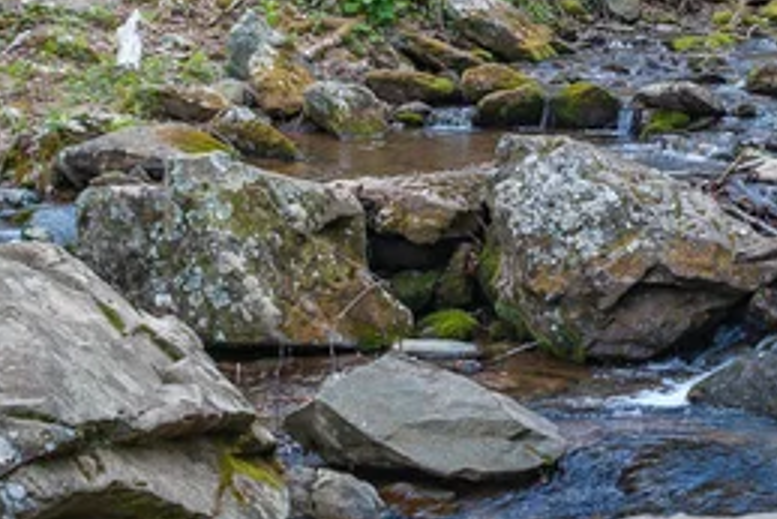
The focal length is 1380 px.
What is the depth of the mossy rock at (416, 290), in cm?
714.5
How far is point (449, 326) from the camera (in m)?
6.883
